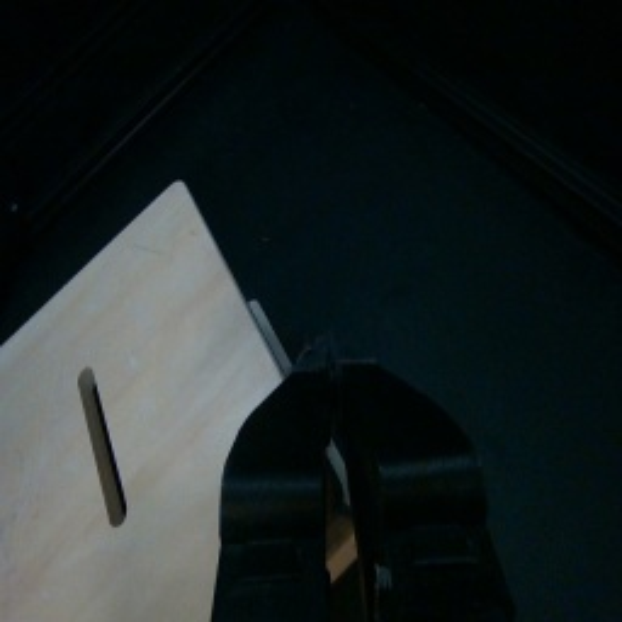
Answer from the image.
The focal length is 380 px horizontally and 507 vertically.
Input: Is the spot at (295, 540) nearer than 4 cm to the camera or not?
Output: no
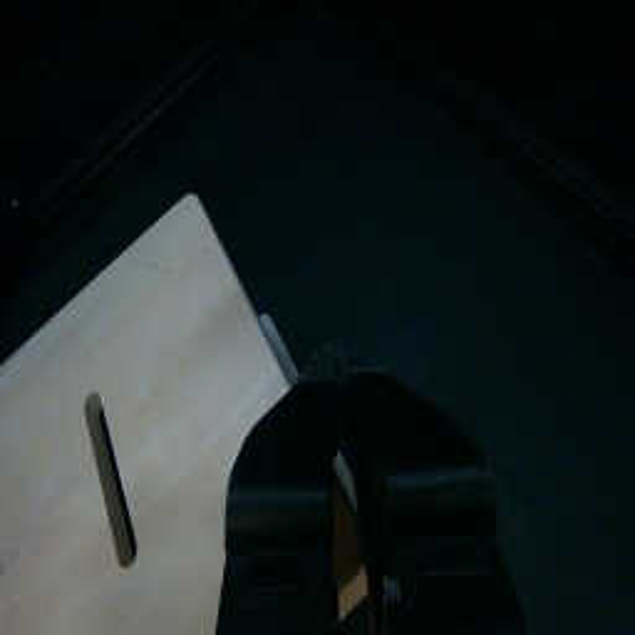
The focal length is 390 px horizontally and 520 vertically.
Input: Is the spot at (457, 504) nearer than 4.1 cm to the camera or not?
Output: no
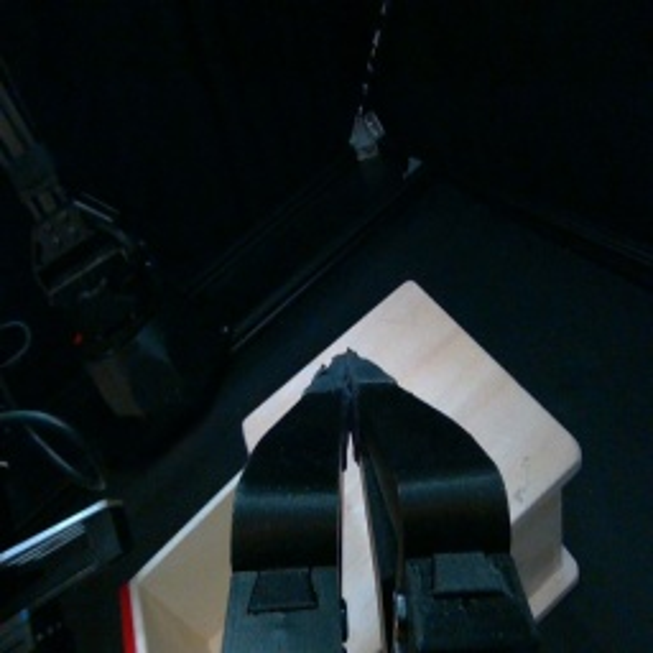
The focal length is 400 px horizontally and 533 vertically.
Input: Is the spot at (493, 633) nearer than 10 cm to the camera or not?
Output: yes
